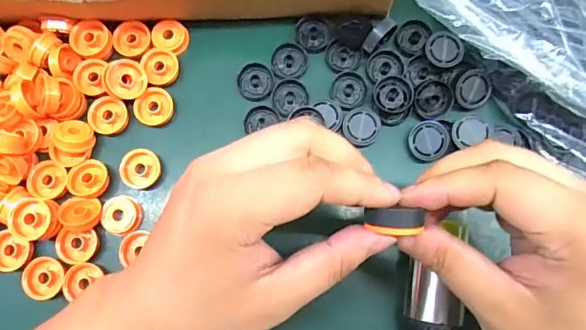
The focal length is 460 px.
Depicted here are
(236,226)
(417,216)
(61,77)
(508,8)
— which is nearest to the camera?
(236,226)

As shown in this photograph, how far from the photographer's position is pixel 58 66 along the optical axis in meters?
0.297

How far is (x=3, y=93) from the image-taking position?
0.961 feet

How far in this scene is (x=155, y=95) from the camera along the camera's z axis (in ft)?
1.004

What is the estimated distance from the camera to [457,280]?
0.197 meters

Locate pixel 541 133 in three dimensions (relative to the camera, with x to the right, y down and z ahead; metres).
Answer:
(0.158, -0.020, 0.292)

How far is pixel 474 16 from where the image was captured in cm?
27.6

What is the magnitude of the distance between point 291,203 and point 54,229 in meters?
0.187

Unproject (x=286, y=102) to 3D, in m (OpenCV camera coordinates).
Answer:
(-0.005, -0.043, 0.312)

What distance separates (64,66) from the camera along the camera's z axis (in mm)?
302

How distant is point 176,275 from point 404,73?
209 millimetres

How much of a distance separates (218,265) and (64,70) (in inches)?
8.00

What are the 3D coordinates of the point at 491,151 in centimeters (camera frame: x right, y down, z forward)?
(8.6, -0.6, 19.8)

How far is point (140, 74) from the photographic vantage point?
0.302 meters

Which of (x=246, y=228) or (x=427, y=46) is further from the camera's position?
(x=427, y=46)

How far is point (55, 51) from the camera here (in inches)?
11.65

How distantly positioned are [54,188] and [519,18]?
309 mm

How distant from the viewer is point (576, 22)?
260 mm

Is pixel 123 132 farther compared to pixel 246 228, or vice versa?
pixel 123 132

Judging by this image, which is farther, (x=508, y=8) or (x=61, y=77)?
(x=61, y=77)

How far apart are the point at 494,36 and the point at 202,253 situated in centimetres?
21.7

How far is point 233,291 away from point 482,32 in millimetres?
213

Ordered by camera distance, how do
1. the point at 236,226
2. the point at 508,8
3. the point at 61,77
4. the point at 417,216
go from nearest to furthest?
the point at 236,226 → the point at 417,216 → the point at 508,8 → the point at 61,77
